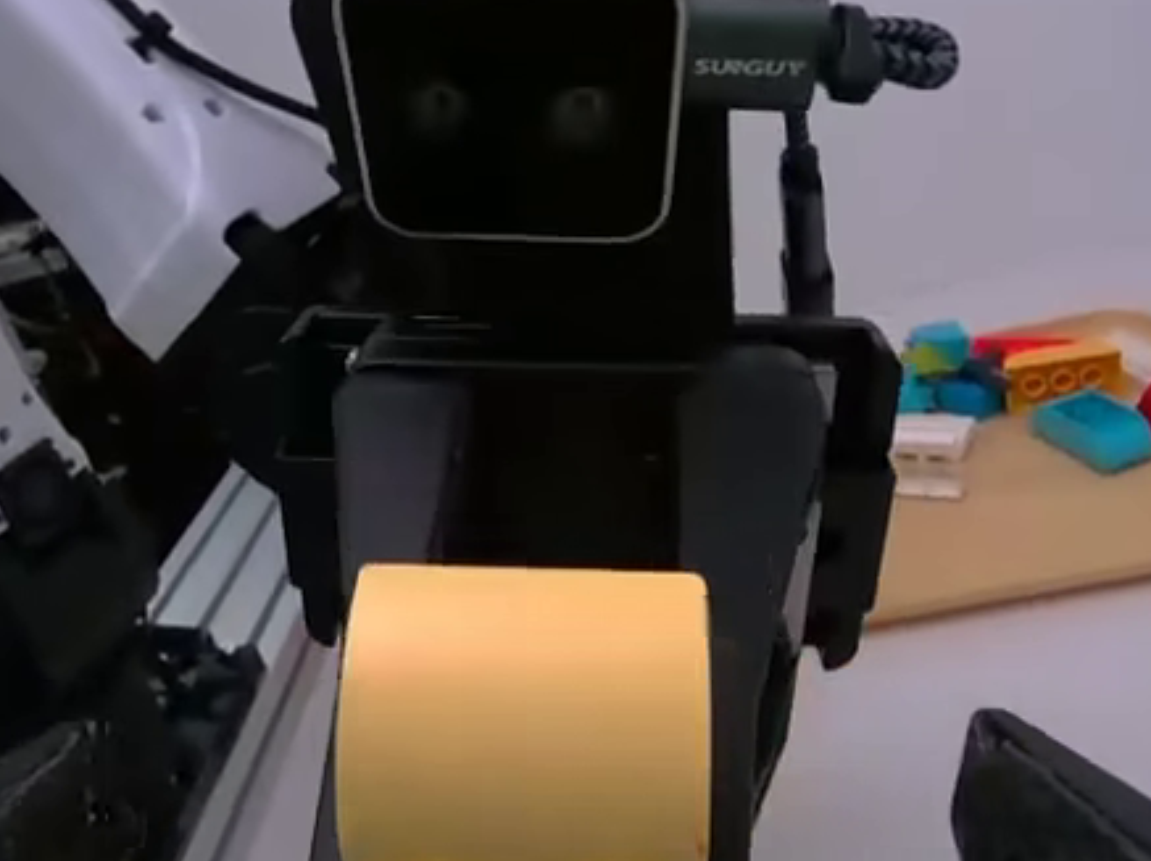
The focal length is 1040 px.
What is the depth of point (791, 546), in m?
0.131
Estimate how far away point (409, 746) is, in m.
0.087
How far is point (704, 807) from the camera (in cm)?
8.7
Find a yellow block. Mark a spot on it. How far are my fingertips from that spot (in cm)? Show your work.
Where the fingertips would meet: pixel (537, 775), depth ≈ 9.5 cm
Yellow block: pixel (522, 720), depth ≈ 8.7 cm
Ahead = object depth - fingertip depth = 8.7 - 9.5 = -0.8 cm
Right of the fingertips ≈ -0.1 cm
Down from the fingertips ≈ -0.8 cm
Total distance = sqrt(ahead^2 + right^2 + down^2) = sqrt((-0.8)^2 + (-0.1)^2 + (-0.8)^2) = 1.1 cm
